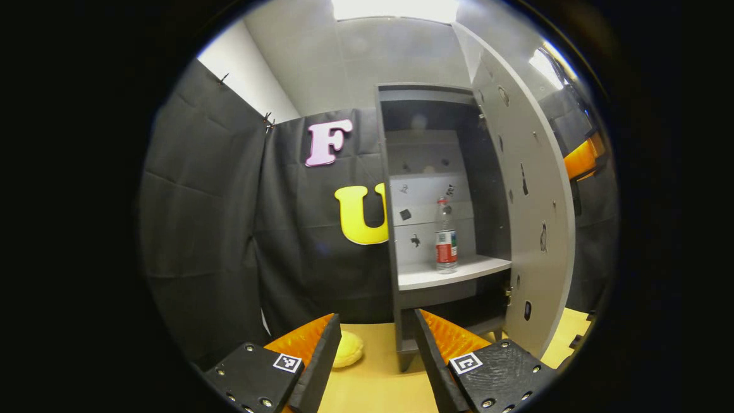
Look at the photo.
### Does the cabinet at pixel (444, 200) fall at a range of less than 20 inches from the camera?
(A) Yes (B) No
(B)

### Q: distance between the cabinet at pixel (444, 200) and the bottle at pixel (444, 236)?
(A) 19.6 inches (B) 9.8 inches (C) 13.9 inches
(B)

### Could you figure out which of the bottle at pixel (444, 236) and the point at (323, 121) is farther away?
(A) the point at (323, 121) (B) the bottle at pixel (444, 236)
(A)

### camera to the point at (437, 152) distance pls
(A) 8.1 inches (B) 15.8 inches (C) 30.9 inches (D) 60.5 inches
(C)

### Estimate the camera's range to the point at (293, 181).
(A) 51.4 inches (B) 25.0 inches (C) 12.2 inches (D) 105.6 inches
(A)

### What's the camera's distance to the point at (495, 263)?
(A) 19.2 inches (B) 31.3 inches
(A)

